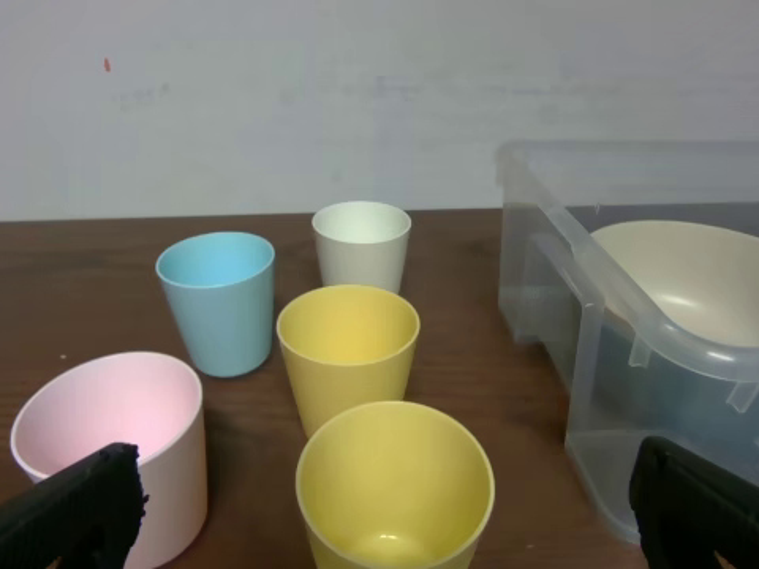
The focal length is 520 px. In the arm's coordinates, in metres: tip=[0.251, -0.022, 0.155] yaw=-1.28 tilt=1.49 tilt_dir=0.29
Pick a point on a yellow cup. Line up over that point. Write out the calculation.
Yellow cup: at (347, 326)
Going straight down, the gripper lands: below the picture
Offset right in the picture: about -0.013 m
Offset up in the picture: about 0.196 m
Picture right, in the arm's axes = (cos(yaw), sin(yaw)) = (cos(-1.28), sin(-1.28)) = (0.287, -0.958)
Picture up, in the arm's axes = (-sin(yaw), cos(yaw)) = (0.958, 0.287)
Move = offset right * picture right + offset up * picture up = -0.013 * (0.287, -0.958) + 0.196 * (0.958, 0.287) = (0.184, 0.069) m
Target = tip + move = (0.251, -0.022) + (0.184, 0.069) = (0.435, 0.047) m
Distance to move = sqrt(0.184^2 + 0.069^2) = 0.197 m
Already lined up (within 0.02 m)? 0.197 >= 0.02, so no
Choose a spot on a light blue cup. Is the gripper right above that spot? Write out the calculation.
Light blue cup: at (217, 267)
Going straight down, the gripper lands: below the picture
Offset right in the picture: about -0.108 m
Offset up in the picture: about 0.255 m
Picture right, in the arm's axes = (cos(yaw), sin(yaw)) = (cos(-1.28), sin(-1.28)) = (0.287, -0.958)
Picture up, in the arm's axes = (-sin(yaw), cos(yaw)) = (0.958, 0.287)
Move = offset right * picture right + offset up * picture up = -0.108 * (0.287, -0.958) + 0.255 * (0.958, 0.287) = (0.213, 0.177) m
Target = tip + move = (0.251, -0.022) + (0.213, 0.177) = (0.464, 0.155) m
Distance to move = sqrt(0.213^2 + 0.177^2) = 0.277 m
Lined up (within 0.02 m)? 0.277 >= 0.02, so no
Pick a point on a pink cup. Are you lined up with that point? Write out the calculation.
Pink cup: at (125, 397)
Going straight down, the gripper lands: below the picture
Offset right in the picture: about -0.122 m
Offset up in the picture: about 0.128 m
Picture right, in the arm's axes = (cos(yaw), sin(yaw)) = (cos(-1.28), sin(-1.28)) = (0.287, -0.958)
Picture up, in the arm's axes = (-sin(yaw), cos(yaw)) = (0.958, 0.287)
Move = offset right * picture right + offset up * picture up = -0.122 * (0.287, -0.958) + 0.128 * (0.958, 0.287) = (0.088, 0.154) m
Target = tip + move = (0.251, -0.022) + (0.088, 0.154) = (0.339, 0.132) m
Distance to move = sqrt(0.088^2 + 0.154^2) = 0.177 m
Lined up (within 0.02 m)? 0.177 >= 0.02, so no
